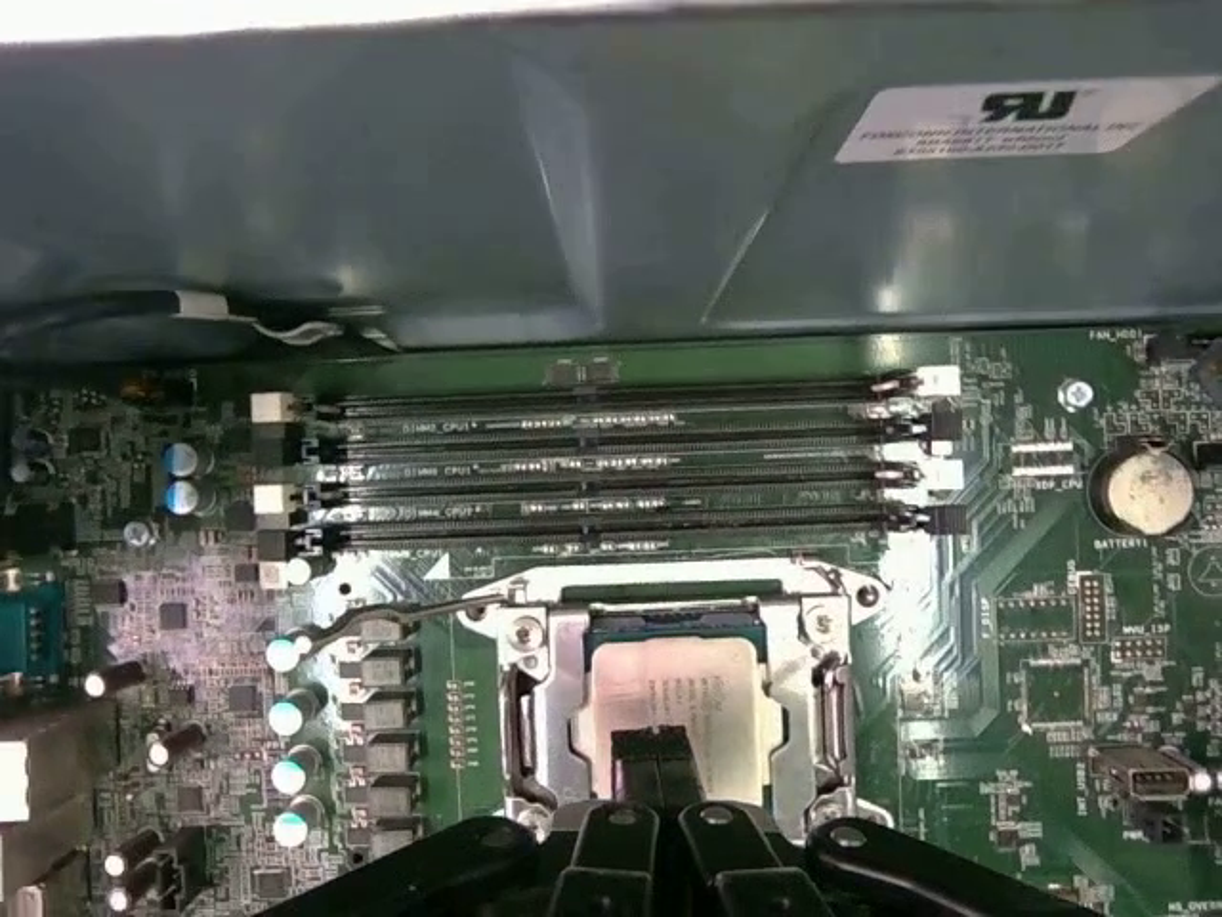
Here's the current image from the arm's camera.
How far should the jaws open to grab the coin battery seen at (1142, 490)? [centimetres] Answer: Approximately 2 centimetres.
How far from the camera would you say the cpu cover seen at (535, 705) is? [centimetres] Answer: The cpu cover seen at (535, 705) sits about 18 centimetres away.
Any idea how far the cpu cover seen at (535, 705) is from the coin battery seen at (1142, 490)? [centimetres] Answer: Estimated: 15 centimetres.
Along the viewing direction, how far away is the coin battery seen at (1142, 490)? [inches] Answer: The camera is 7 inches from the coin battery seen at (1142, 490).
